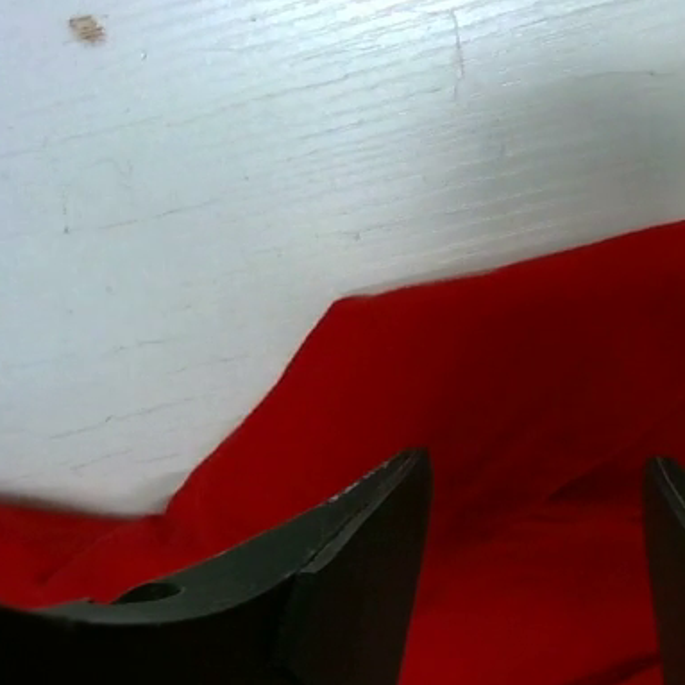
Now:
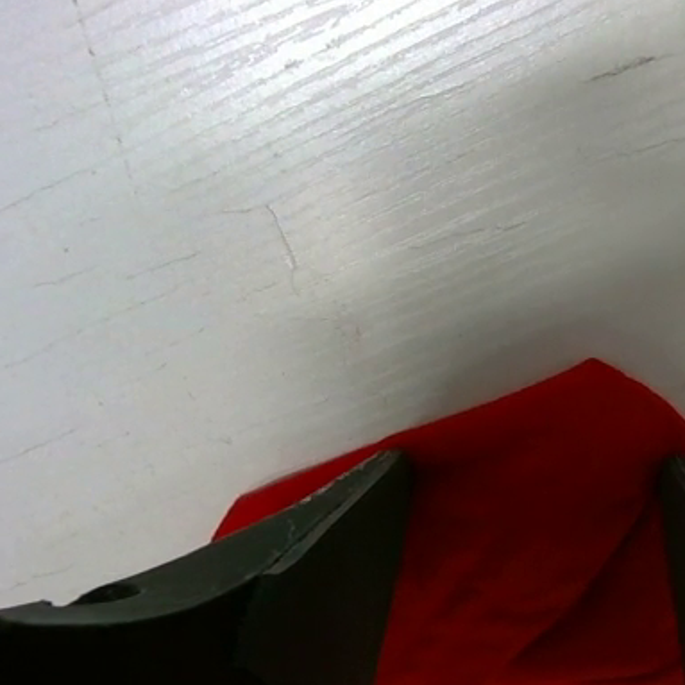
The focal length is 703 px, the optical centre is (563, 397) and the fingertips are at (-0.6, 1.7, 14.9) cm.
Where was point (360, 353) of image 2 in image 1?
[500, 170]
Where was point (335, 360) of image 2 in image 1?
[475, 173]
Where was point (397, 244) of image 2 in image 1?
[559, 71]
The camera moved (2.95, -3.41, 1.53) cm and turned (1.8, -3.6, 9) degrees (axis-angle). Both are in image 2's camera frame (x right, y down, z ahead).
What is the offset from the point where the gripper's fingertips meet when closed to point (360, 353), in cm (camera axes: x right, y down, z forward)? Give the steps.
Same point in image 1: (500, 170)
Lens distortion: small
Without the rotation = (500, 170) rotated by (-1.8, 3.6, -9) degrees = (512, 204)
Parallax in x = 512 - 360 = 152 px
Pixels from centre = 512 - 563 = -51 px
Depth = (focal length × move right - pixels from centre × move ahead) / parallax = (703 × 2.95 - (-51) × 1.53) / 152 = (2073.85 - (-78.03)) / 152 = 2151.88 / 152 = 14.2 cm
Right of the camera = (x - centre x) × depth / focal length = (360 - 563) × 14.2 / 703 = -4.1 cm
Down from the camera = (y - centre y) × depth / focal length = (353 - 397) × 14.2 / 703 = -0.9 cm
Offset = (right, down, depth) - fingertips = (-4.1, -0.9, 14.2) - (-0.6, 1.7, 14.9) = (-3.5, -2.6, -0.7) cm
Would the fingertips close on that exact spot? no
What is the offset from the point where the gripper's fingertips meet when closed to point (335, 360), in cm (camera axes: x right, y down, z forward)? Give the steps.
Same point in image 1: (475, 173)
Lens distortion: small
Without the rotation = (475, 173) rotated by (-1.8, 3.6, -9) degrees = (488, 211)
Parallax in x = 488 - 335 = 153 px
Pixels from centre = 488 - 563 = -75 px
Depth = (focal length × move right - pixels from centre × move ahead) / parallax = (703 × 2.95 - (-75) × 1.53) / 153 = (2073.85 - (-114.75)) / 153 = 2188.6 / 153 = 14.3 cm
Right of the camera = (x - centre x) × depth / focal length = (335 - 563) × 14.3 / 703 = -4.6 cm
Down from the camera = (y - centre y) × depth / focal length = (360 - 397) × 14.3 / 703 = -0.8 cm
Offset = (right, down, depth) - fingertips = (-4.6, -0.8, 14.3) - (-0.6, 1.7, 14.9) = (-4.0, -2.5, -0.6) cm
Would the fingertips close on that exact spot? no
